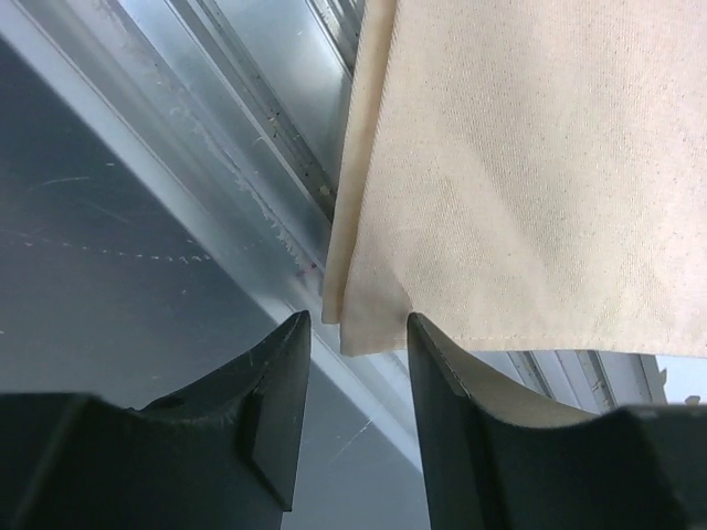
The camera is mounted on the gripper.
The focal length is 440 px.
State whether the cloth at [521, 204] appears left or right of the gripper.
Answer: Confirmed: right.
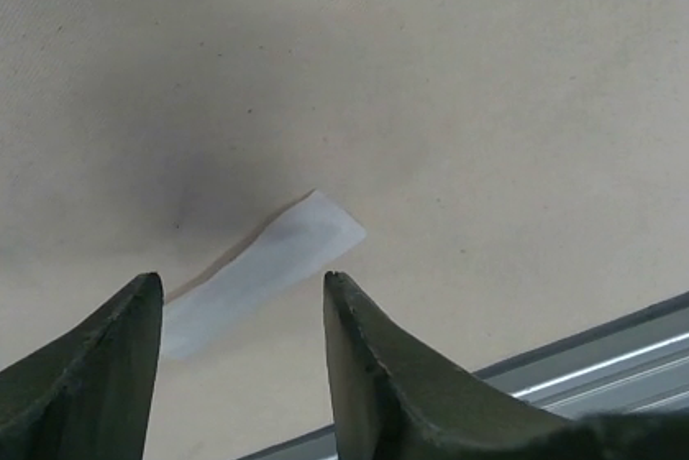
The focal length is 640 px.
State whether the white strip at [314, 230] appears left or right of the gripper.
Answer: Confirmed: right.
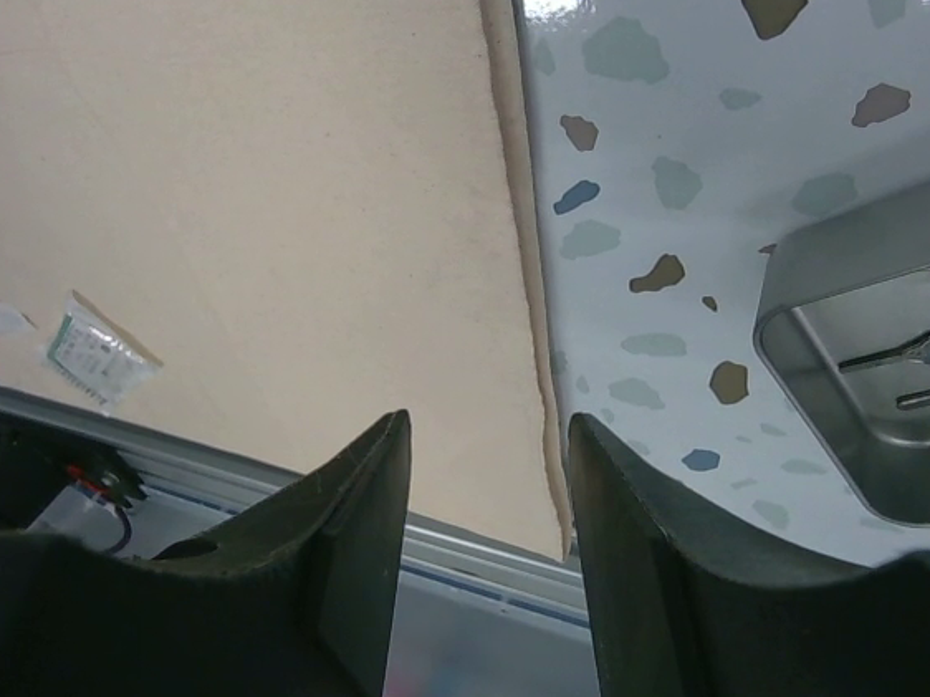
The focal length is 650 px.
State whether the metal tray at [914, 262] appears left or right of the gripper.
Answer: Confirmed: right.
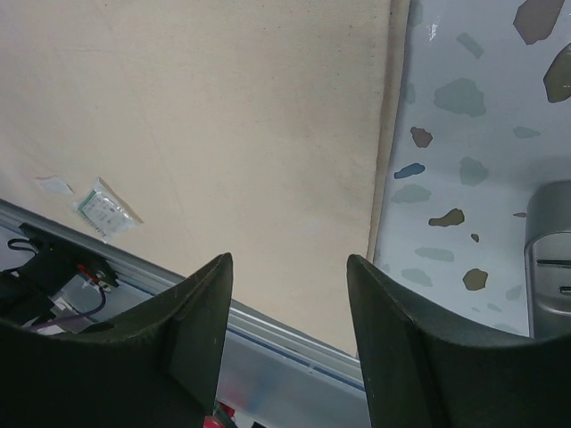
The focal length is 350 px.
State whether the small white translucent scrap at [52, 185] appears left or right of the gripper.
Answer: Confirmed: left.
